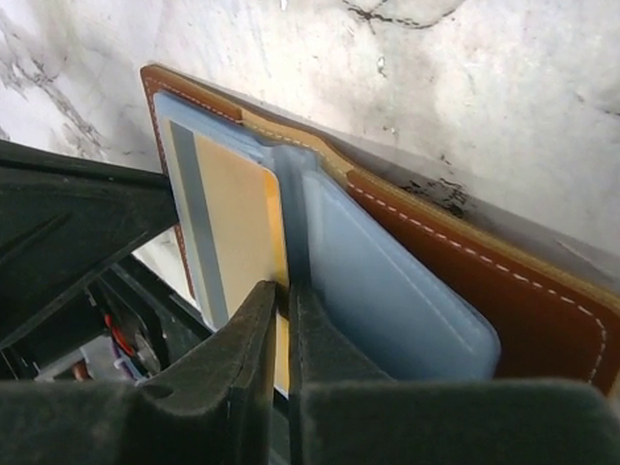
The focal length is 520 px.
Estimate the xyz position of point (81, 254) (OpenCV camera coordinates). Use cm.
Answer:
(-7.7, 0.7, 17.4)

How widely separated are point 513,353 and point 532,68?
50 millimetres

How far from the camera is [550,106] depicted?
78 millimetres

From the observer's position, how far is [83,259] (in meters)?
0.175

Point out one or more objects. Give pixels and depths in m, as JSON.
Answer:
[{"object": "yellow card", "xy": [238, 214], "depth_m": 0.146}]

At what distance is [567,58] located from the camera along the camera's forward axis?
0.241ft

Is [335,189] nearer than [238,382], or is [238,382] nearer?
[238,382]

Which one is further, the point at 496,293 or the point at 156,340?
the point at 156,340

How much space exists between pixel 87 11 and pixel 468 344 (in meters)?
0.180

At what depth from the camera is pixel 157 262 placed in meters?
0.266

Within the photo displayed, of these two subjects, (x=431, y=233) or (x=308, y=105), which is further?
(x=308, y=105)

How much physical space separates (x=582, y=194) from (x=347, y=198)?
0.045 m

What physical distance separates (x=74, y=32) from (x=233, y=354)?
178 millimetres

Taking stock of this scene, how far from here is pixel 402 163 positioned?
0.107 meters

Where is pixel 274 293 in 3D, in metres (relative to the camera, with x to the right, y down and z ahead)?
(-0.009, 0.015, 0.129)

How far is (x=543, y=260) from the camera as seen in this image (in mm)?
91

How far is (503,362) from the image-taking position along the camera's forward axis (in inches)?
3.86

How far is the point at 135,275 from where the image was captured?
1.075 ft
